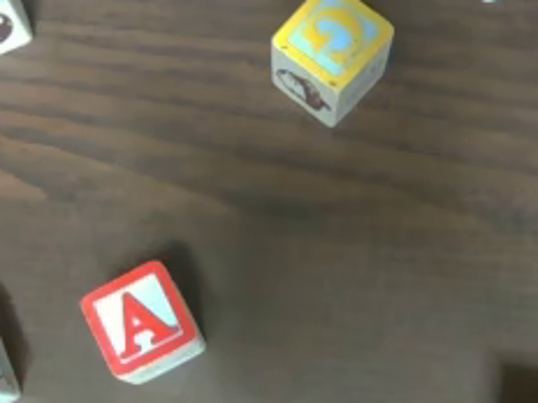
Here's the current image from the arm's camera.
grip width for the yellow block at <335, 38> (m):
0.029
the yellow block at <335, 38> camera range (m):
0.250
